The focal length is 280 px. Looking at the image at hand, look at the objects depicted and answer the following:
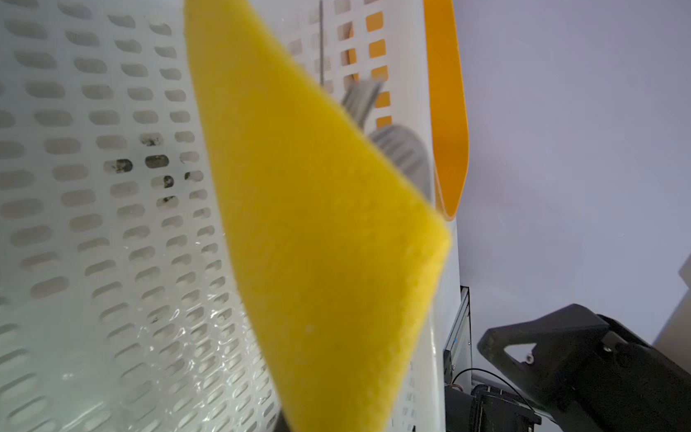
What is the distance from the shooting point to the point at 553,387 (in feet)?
0.640

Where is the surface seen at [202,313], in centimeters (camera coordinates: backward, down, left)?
(-15.4, 5.2, 8.2)

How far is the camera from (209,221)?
0.155m

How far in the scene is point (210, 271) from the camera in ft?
0.519

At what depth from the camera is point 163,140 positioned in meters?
0.133

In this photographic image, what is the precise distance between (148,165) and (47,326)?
7.2cm

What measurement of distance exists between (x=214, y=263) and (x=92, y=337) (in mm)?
62

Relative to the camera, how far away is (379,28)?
12.2 cm

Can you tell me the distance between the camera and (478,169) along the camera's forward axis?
660 mm

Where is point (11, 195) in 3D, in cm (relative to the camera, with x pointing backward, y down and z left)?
(-9.2, -0.7, 12.0)

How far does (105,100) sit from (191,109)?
0.038 meters

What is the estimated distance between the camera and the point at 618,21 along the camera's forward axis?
0.483 metres

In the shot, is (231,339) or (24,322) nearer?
(24,322)

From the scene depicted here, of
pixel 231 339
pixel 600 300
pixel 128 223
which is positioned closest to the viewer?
pixel 128 223

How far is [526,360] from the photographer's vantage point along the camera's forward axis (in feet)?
0.649

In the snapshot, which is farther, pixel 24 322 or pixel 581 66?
pixel 581 66

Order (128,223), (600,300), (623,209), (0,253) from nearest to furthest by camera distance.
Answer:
(0,253) < (128,223) < (623,209) < (600,300)

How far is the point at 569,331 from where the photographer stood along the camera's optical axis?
18.0cm

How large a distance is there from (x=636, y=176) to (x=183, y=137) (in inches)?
28.37

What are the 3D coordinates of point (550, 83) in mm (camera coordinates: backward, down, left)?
(-550, -234, -384)

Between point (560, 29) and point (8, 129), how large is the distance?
71.7cm

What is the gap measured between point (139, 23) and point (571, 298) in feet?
2.730

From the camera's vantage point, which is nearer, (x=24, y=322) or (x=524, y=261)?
(x=24, y=322)
